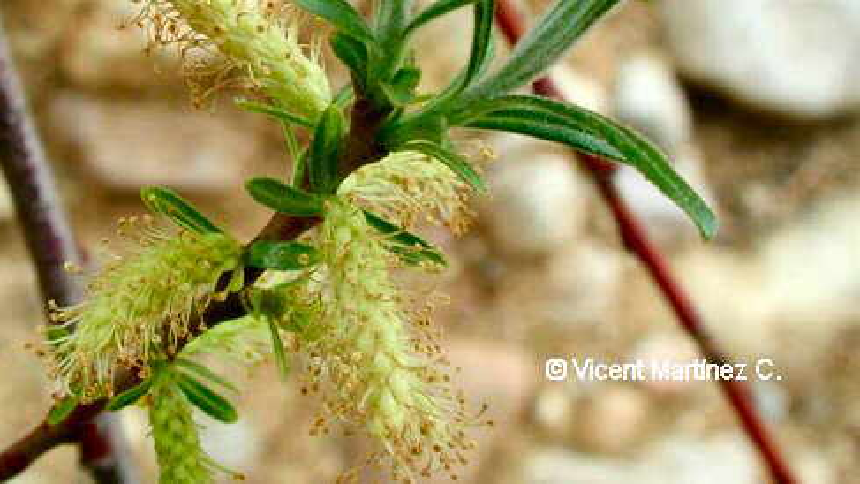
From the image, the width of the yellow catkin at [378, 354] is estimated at 1.1 cm.
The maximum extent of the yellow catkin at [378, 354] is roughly 2.3 cm.
